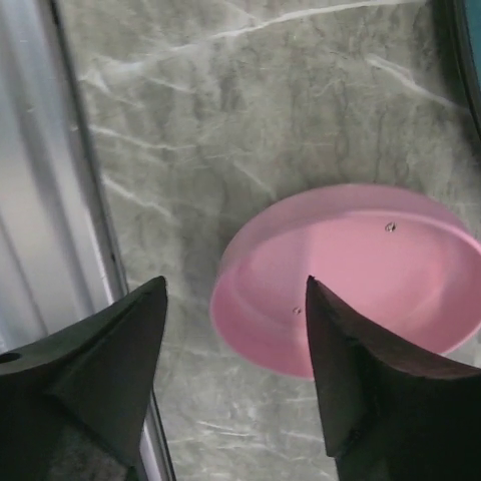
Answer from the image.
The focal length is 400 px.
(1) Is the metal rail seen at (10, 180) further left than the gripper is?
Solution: Yep.
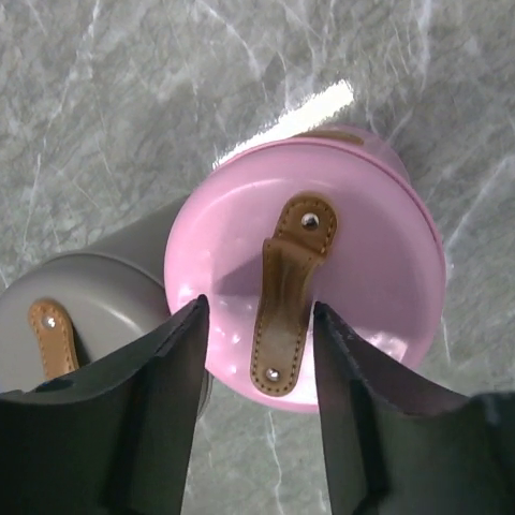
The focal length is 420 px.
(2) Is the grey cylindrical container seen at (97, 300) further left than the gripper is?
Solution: Yep.
